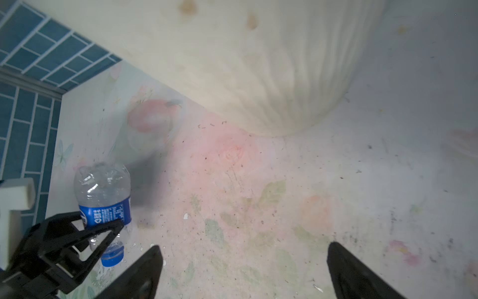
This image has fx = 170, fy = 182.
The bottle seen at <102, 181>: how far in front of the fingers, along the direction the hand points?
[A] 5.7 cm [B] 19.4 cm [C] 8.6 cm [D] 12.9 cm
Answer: D
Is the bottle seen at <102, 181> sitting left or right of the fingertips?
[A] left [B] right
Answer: A
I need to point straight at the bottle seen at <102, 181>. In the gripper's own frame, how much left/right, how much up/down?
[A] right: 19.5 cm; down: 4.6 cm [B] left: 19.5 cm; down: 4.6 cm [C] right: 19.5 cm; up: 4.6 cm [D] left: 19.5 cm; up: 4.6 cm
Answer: B
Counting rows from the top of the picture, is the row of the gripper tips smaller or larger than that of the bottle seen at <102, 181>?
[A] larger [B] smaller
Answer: A
